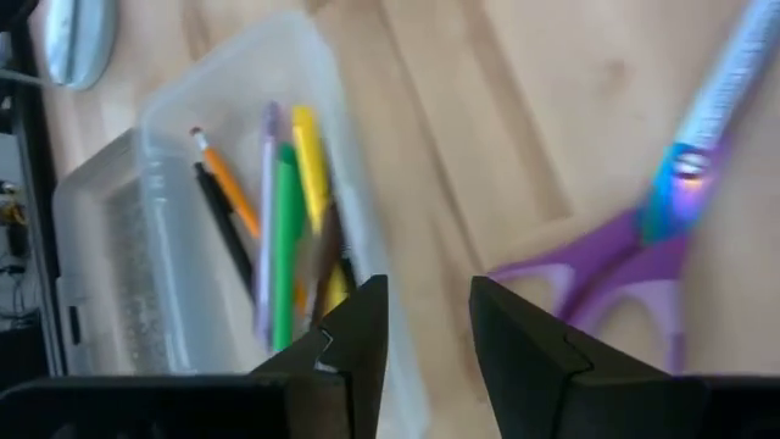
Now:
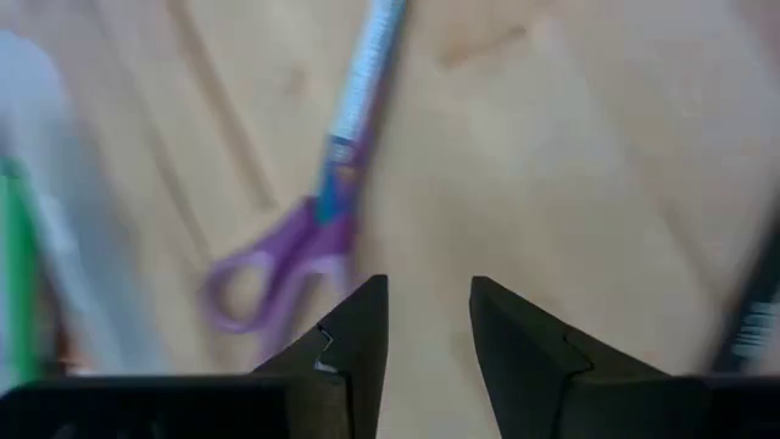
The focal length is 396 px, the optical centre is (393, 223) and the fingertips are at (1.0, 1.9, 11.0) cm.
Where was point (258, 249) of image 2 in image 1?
[553, 260]
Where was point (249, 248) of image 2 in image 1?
[539, 257]
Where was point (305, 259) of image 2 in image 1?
[620, 280]
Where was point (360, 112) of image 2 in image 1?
[725, 115]
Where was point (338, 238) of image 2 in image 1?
[671, 258]
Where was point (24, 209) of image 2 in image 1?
[304, 200]
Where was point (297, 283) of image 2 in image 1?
[604, 307]
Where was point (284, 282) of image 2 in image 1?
[586, 302]
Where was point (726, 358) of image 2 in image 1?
out of view
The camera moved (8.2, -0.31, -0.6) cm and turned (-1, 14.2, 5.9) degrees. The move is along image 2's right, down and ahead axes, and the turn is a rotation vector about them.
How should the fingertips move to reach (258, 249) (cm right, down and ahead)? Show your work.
Same point in image 1: (553, 260)
Lens distortion: small
Without the rotation = (553, 260) rotated by (1, -14.2, -5.9) degrees = (450, 240)
Disparity in x = 450 - 258 = 192 px
Pixels from centre = 450 - 393 = 57 px
Depth = (focal length × move right - pixels from centre × move ahead) / disparity = (396 × 8.2 - 57 × (-0.6)) / 192 = (3247.2 - (-34.2)) / 192 = 3281.4 / 192 = 17.1 cm
Right of the camera = (x - centre x) × depth / focal length = (258 - 393) × 17.1 / 396 = -5.8 cm
Down from the camera = (y - centre y) × depth / focal length = (249 - 223) × 17.1 / 396 = 1.1 cm
From the fingertips = (right, down, depth) - fingertips = (-5.8, 1.1, 17.1) - (1.0, 1.9, 11.0) = (-6.8, -0.8, 6.1) cm
Between the fingers? no
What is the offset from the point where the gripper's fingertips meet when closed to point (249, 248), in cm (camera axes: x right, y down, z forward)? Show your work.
Same point in image 1: (539, 257)
Lens distortion: small
Without the rotation = (539, 257) rotated by (1, -14.2, -5.9) degrees = (437, 239)
Disparity in x = 437 - 249 = 188 px
Pixels from centre = 437 - 393 = 44 px
Depth = (focal length × move right - pixels from centre × move ahead) / disparity = (396 × 8.2 - 44 × (-0.6)) / 188 = (3247.2 - (-26.4)) / 188 = 3273.6 / 188 = 17.4 cm
Right of the camera = (x - centre x) × depth / focal length = (249 - 393) × 17.4 / 396 = -6.3 cm
Down from the camera = (y - centre y) × depth / focal length = (248 - 223) × 17.4 / 396 = 1.1 cm
From the fingertips = (right, down, depth) - fingertips = (-6.3, 1.1, 17.4) - (1.0, 1.9, 11.0) = (-7.3, -0.8, 6.4) cm
Between the fingers? no
